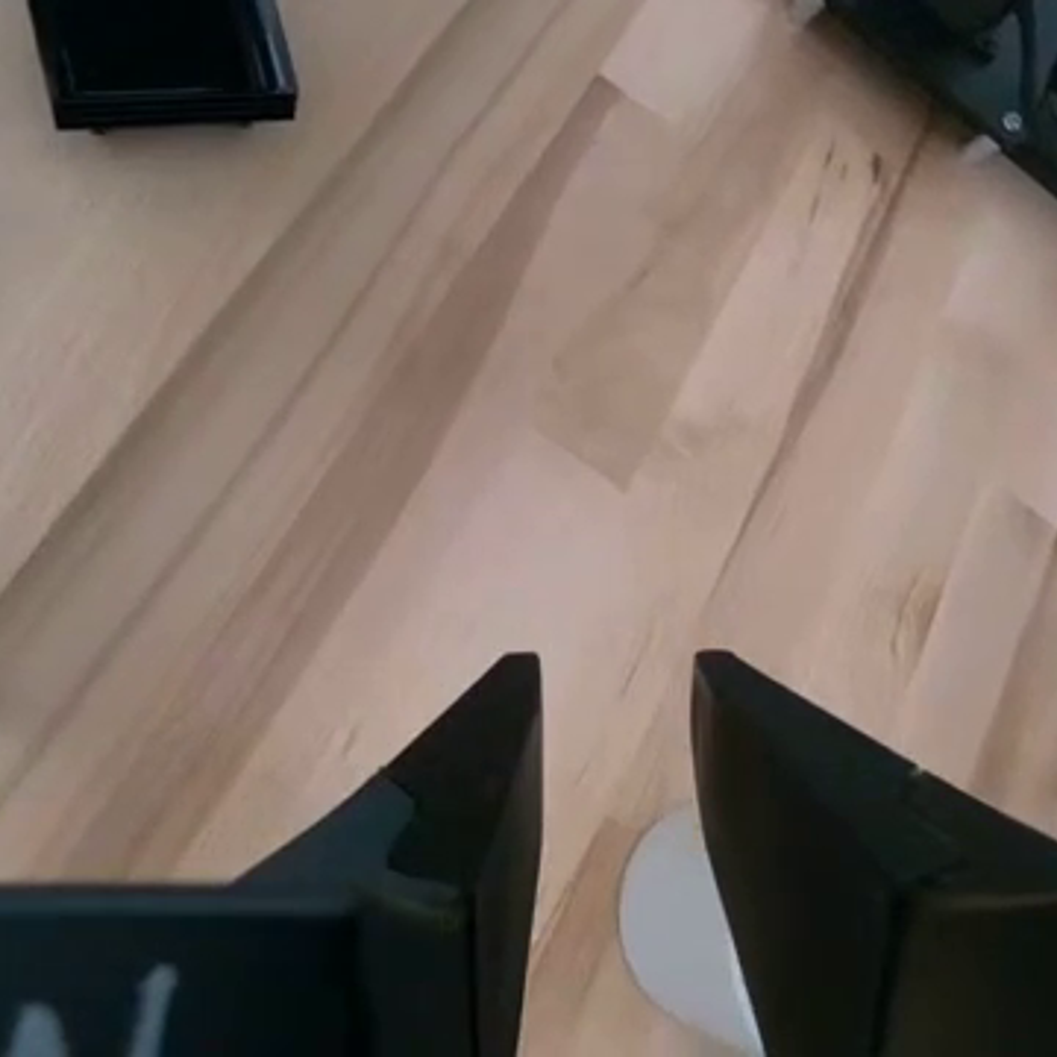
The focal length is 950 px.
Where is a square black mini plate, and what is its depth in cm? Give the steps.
Position in the image: (154, 60)
Endpoints: (45, 64), (289, 64)
Size in the image = 289 - 45 = 244 px
True size ~ 6.1 cm
Depth = focal length * true size / size in the image = 950 * 6.1 / 244 = 23.8 cm
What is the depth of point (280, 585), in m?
0.298
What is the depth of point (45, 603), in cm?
27.4
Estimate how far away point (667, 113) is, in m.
0.395
